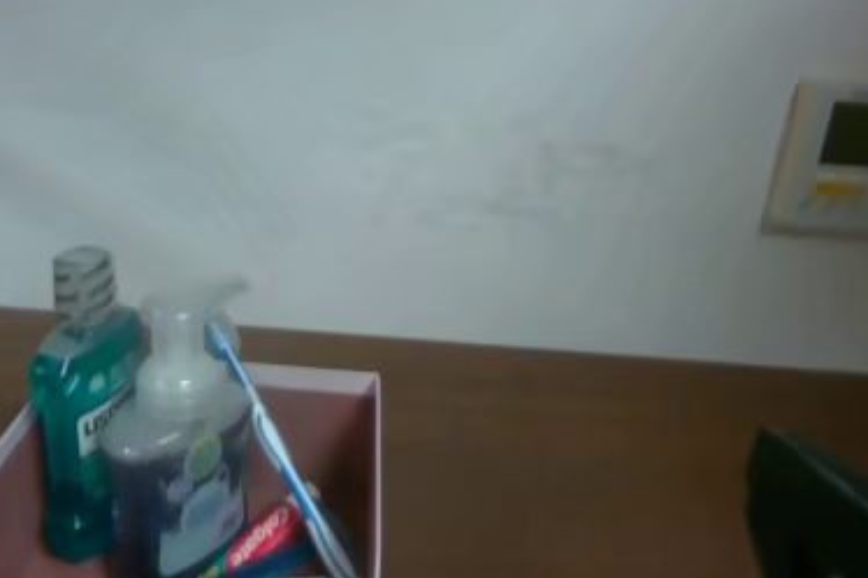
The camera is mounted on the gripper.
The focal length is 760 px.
the teal bottle near column 87, row 358 along-axis offset from the fingertips:
24.4 centimetres
lateral gap from the jaws to the teal bottle near column 87, row 358:
13.4 centimetres left
